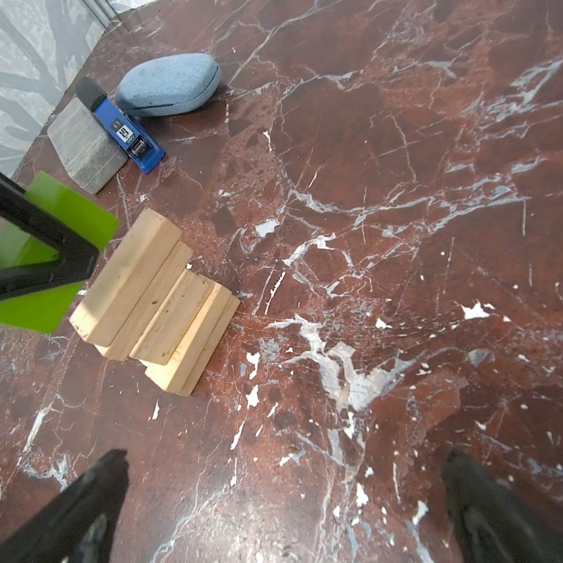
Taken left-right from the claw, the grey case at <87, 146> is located 23 centimetres to the left.
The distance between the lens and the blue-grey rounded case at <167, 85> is 35 centimetres.
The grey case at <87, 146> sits 38 centimetres from the camera.
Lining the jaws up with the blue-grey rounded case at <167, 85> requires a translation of 12 centimetres to the left and 11 centimetres up.
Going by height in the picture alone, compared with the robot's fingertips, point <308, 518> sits lower.
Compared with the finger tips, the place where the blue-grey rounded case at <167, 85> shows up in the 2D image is higher.
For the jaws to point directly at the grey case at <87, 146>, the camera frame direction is up.
